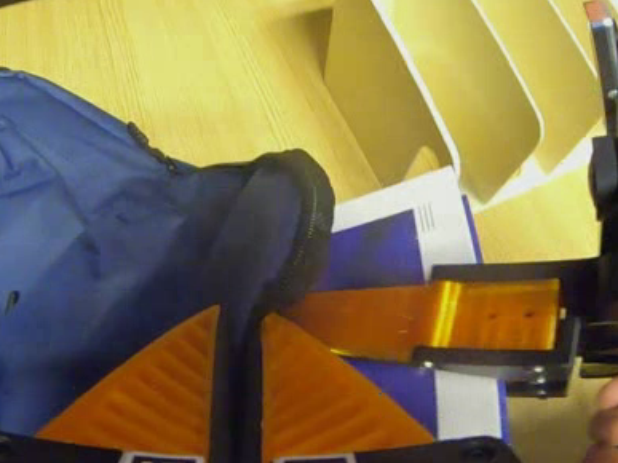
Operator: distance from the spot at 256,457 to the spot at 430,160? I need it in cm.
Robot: 32.3 cm
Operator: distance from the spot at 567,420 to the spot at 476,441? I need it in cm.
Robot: 40.6 cm
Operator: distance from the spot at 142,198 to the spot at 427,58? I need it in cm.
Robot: 30.5 cm
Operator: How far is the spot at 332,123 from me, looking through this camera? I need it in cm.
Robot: 48.6 cm
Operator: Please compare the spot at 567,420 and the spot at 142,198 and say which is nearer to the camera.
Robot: The spot at 142,198
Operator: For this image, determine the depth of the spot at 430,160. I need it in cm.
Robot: 37.6 cm
